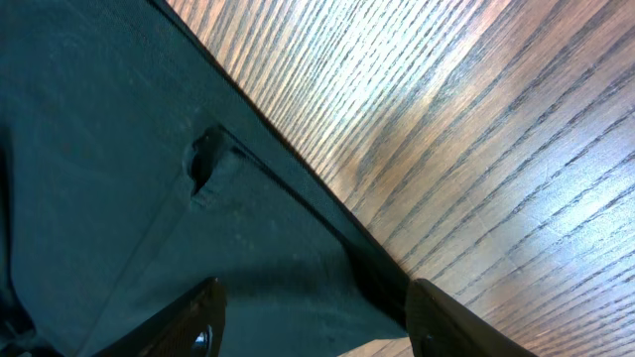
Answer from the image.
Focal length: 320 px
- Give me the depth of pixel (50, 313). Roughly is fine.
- 34 centimeters
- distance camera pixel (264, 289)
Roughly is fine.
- 20 centimeters
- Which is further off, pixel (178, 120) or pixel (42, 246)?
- pixel (42, 246)
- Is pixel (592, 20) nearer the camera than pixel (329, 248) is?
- yes
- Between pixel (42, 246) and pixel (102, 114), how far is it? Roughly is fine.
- 18 centimeters
